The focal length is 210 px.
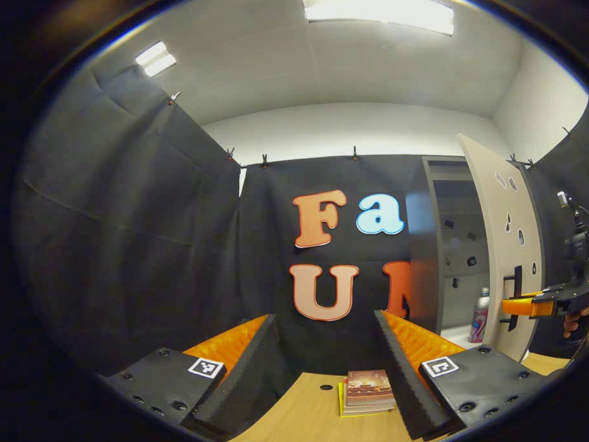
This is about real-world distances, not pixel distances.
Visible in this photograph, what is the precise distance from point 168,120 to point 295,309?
106.2cm

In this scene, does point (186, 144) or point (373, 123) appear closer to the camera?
point (186, 144)

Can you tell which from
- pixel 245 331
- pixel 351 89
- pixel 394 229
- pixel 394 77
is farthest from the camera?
pixel 351 89

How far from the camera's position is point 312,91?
205.9 centimetres

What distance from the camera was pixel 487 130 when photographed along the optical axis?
147.1 cm

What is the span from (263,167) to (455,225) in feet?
3.50

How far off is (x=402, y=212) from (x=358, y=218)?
212 mm

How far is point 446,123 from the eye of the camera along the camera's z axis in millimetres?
1747

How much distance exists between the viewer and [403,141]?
6.070 ft

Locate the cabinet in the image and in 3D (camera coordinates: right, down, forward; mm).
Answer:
(451,245), at (600, 112, 618)

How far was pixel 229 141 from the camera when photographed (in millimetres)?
2330

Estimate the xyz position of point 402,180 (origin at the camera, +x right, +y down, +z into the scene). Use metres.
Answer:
(0.549, -0.242, 0.930)

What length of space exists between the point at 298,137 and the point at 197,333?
7.216 feet

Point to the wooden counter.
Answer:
[313,419]

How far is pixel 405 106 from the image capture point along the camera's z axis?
6.579 ft

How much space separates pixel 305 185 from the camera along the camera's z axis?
1073 millimetres

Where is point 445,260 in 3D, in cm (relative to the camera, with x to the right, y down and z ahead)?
(56.4, 17.5, 60.8)

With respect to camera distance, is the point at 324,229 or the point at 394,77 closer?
the point at 324,229

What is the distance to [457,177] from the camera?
46.8 centimetres
